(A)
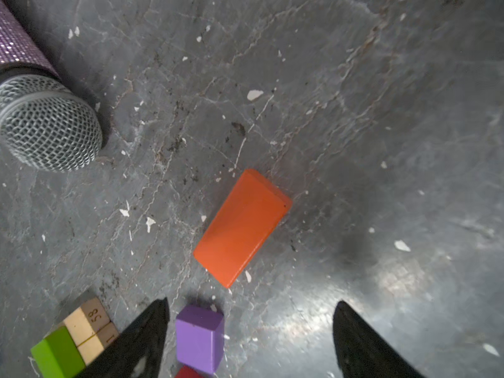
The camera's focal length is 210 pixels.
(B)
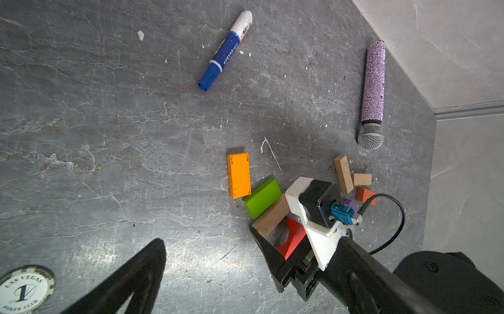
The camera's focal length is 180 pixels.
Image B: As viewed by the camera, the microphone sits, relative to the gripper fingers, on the right.
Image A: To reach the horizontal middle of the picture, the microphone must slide right.
